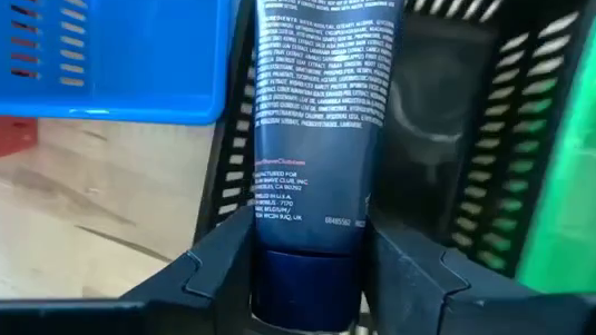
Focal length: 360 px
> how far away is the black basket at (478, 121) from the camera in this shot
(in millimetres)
166 millimetres
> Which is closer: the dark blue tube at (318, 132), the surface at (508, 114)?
The dark blue tube at (318, 132)
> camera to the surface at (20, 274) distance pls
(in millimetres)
218 millimetres
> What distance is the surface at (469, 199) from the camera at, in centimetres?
16.2 centimetres
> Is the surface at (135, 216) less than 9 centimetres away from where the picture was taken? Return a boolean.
False
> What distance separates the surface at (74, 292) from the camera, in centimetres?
21.2 centimetres
